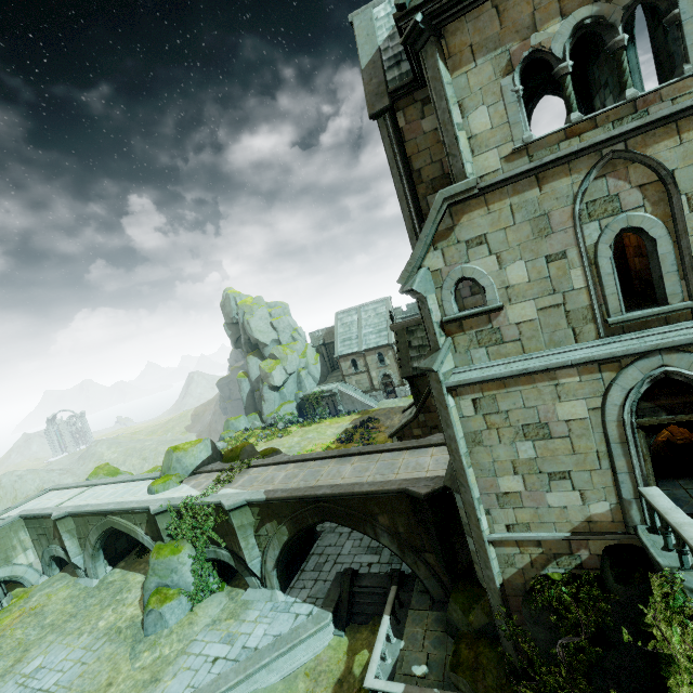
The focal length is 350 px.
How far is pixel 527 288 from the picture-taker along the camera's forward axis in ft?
27.6

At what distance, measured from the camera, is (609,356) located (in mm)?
7773

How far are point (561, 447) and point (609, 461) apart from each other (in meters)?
1.03

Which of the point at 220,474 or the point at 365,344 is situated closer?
the point at 220,474

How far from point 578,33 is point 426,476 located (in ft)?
43.0

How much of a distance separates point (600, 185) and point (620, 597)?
9.40 meters

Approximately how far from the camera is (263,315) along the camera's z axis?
2119 inches

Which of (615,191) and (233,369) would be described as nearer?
(615,191)

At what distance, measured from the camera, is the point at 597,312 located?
799 centimetres

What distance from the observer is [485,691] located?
9719 millimetres

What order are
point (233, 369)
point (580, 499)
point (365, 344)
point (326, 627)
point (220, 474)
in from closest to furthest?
point (580, 499)
point (326, 627)
point (220, 474)
point (365, 344)
point (233, 369)

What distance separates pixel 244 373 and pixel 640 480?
53.4 meters

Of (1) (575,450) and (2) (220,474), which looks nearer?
(1) (575,450)

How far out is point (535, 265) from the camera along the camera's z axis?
27.1 feet

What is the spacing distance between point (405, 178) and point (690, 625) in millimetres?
11776

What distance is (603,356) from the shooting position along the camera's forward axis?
307 inches

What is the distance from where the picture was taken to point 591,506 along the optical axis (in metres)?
8.63

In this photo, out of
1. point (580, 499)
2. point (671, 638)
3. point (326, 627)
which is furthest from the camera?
point (326, 627)

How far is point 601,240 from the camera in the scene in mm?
7742

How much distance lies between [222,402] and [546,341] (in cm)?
7310

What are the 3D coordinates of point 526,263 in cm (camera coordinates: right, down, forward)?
(432, -199, 830)

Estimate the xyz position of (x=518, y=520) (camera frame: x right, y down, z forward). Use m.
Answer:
(4.64, 4.69, 9.36)

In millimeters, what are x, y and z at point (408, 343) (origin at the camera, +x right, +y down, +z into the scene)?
(3849, -167, 21422)
